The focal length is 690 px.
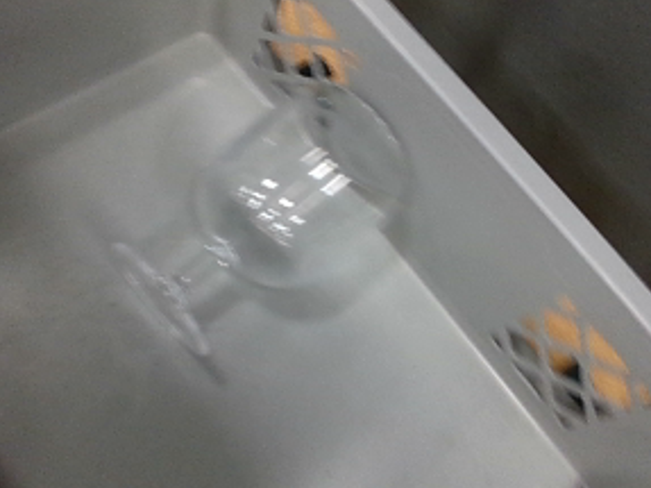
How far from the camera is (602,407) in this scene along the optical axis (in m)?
0.349

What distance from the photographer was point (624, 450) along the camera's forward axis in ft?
1.152

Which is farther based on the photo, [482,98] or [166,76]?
[482,98]

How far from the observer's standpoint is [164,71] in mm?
421

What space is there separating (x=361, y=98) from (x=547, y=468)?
22.8 centimetres

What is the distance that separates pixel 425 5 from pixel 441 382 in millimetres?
279

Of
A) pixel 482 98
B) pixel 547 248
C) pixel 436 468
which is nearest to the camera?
pixel 547 248

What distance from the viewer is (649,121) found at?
0.418 meters

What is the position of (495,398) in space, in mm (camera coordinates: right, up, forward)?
(97, -88, 395)

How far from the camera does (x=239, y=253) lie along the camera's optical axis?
0.342 metres

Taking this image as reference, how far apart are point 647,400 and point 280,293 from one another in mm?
191

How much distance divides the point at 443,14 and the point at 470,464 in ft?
1.020

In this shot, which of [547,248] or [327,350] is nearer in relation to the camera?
[547,248]

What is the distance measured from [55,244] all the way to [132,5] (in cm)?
13.4

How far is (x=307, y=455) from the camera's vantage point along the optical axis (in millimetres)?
357

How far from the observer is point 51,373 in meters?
0.342

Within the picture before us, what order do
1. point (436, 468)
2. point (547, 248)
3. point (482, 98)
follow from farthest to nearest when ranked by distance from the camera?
point (482, 98), point (436, 468), point (547, 248)

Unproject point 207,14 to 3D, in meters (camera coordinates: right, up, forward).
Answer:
(-0.072, 0.139, 0.423)

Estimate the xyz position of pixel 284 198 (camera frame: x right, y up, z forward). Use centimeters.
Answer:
(-2.0, 2.2, 34.1)

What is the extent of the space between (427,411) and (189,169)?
19.2 cm

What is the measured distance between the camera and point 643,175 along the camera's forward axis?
444mm

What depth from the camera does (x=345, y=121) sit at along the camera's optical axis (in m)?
0.367

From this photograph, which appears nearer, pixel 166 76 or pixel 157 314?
pixel 157 314
